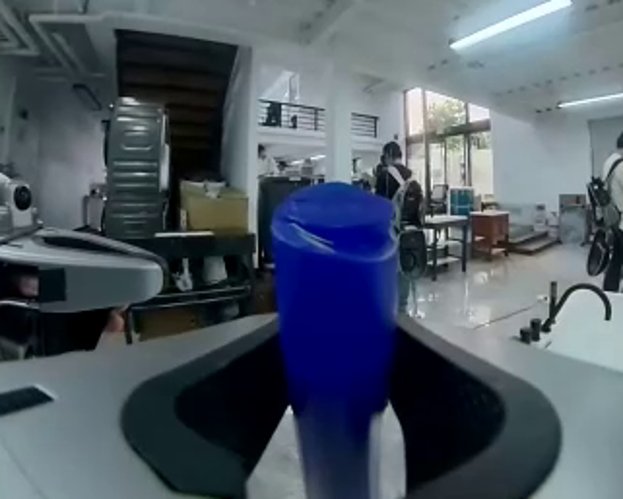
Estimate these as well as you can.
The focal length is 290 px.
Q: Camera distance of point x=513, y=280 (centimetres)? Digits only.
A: 324.7
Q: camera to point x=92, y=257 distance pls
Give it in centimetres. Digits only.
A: 16.6
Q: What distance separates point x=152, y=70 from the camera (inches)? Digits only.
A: 110.2
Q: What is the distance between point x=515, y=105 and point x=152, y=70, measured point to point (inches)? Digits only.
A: 227.1
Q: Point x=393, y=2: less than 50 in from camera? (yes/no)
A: no
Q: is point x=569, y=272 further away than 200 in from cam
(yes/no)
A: no
